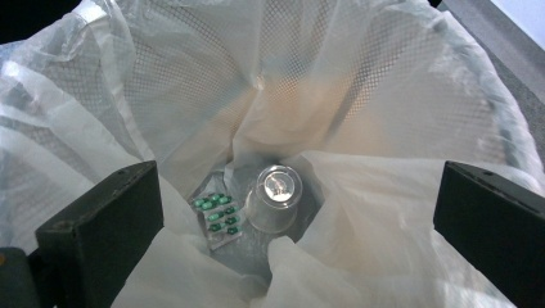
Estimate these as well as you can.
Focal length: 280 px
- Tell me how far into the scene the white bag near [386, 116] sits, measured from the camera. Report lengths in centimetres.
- Approximately 20.2 centimetres
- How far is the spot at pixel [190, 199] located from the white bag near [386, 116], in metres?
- Approximately 0.241 metres
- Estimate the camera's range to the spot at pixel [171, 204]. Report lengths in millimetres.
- Approximately 270 millimetres
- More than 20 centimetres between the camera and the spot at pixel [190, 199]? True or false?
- True
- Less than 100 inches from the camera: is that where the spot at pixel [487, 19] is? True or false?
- True
